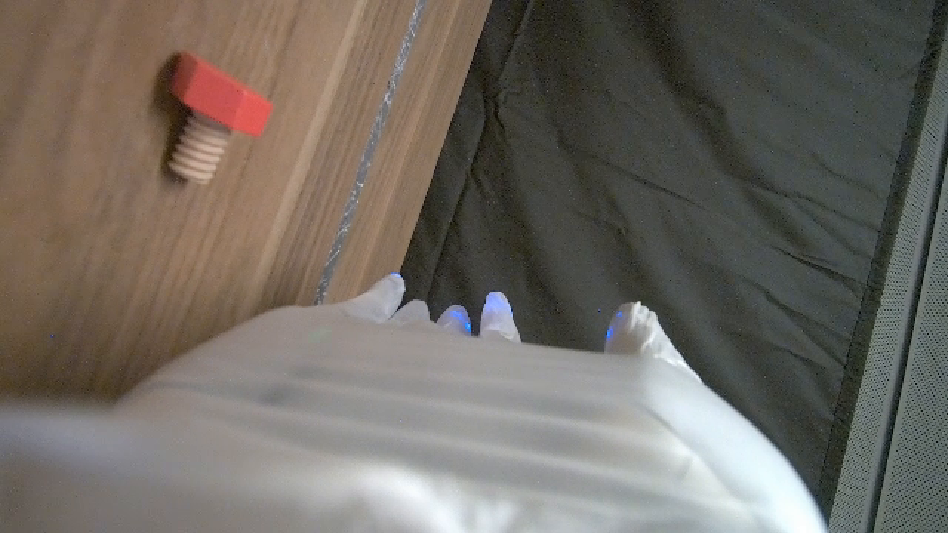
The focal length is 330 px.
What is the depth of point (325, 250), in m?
0.241
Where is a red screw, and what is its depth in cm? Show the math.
Pixel: (228, 108)
Endpoints: (172, 171), (230, 78)
Span in the image = sqrt((230 - 172)^2 + (171 - 78)^2) = 110 px
Real span: about 3.5 cm
Depth = focal length * real span / span in the image = 330 * 3.5 / 110 = 10.5 cm
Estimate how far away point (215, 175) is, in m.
0.128
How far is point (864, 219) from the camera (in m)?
0.597
